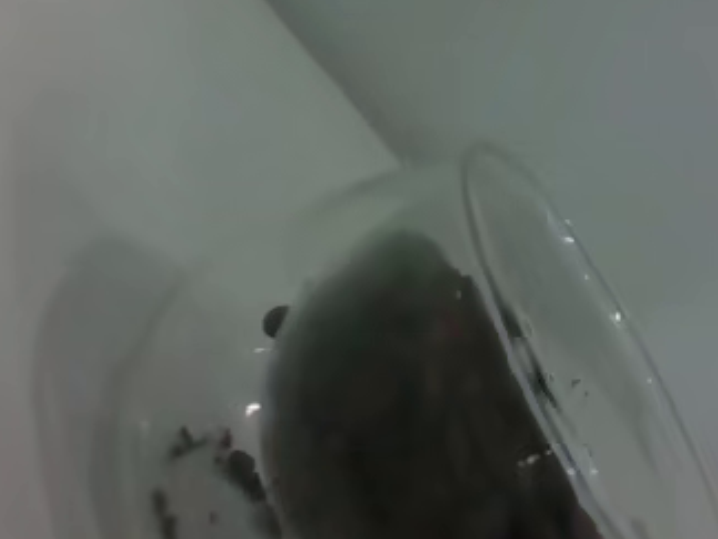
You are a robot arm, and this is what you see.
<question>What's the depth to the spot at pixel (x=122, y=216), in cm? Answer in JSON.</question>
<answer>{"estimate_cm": 27.3}</answer>
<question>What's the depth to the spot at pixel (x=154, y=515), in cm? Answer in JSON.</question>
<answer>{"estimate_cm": 22.9}</answer>
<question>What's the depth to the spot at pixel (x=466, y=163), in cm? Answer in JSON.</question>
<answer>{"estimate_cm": 51.2}</answer>
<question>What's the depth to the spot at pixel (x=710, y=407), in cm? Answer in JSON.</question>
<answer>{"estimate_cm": 63.5}</answer>
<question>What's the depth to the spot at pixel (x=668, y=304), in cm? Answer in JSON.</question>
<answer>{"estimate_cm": 58.4}</answer>
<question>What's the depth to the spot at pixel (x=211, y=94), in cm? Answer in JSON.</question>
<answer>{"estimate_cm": 35.3}</answer>
